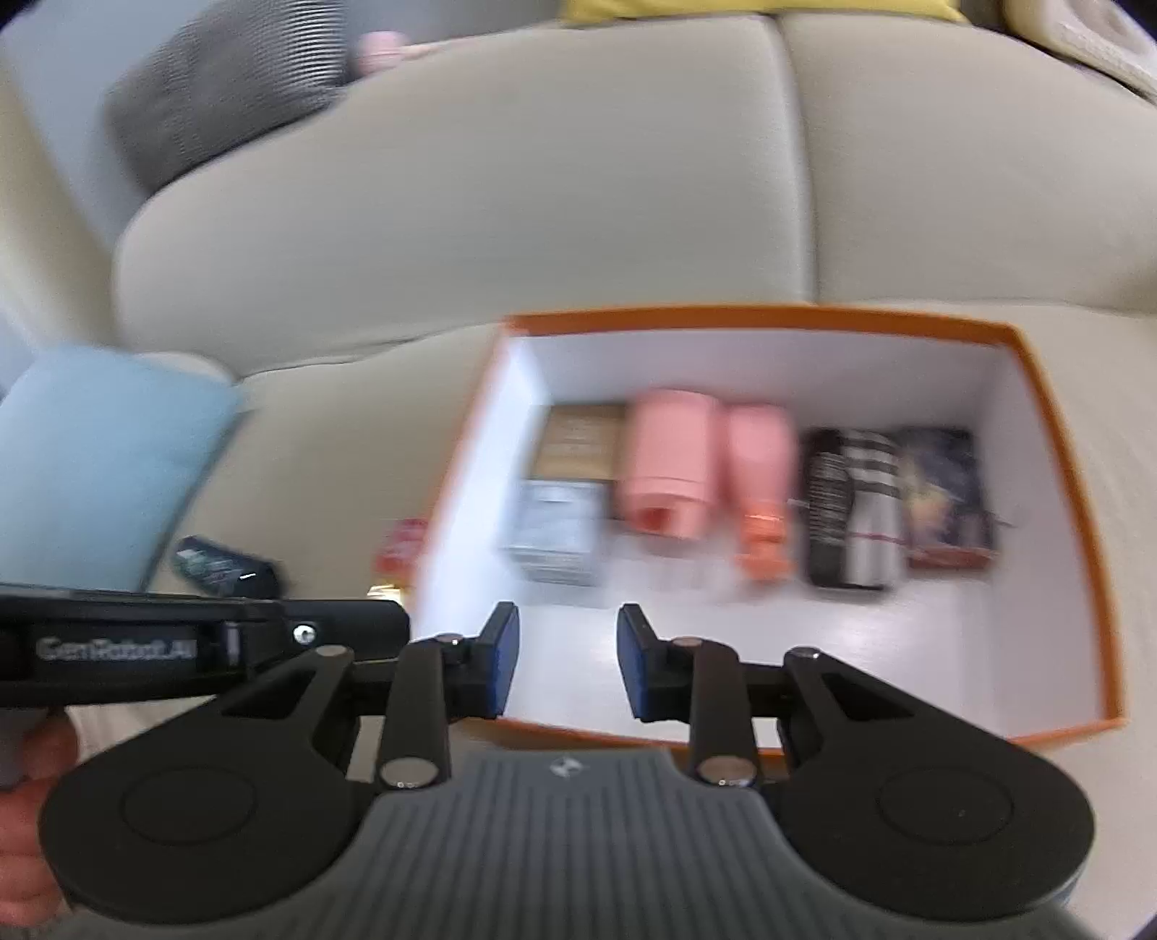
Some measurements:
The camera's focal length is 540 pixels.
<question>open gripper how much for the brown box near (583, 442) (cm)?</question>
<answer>Just about 6 centimetres.</answer>
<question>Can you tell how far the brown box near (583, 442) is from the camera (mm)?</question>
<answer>It's roughly 362 millimetres from the lens.</answer>
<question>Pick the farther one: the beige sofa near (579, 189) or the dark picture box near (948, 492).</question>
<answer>The beige sofa is deeper.</answer>
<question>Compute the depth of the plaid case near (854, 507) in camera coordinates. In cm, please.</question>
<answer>Approximately 32 centimetres.</answer>
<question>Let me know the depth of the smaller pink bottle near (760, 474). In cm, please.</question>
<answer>Roughly 33 centimetres from the viewpoint.</answer>
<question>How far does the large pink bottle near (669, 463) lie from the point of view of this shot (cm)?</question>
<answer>Somewhere near 33 centimetres.</answer>
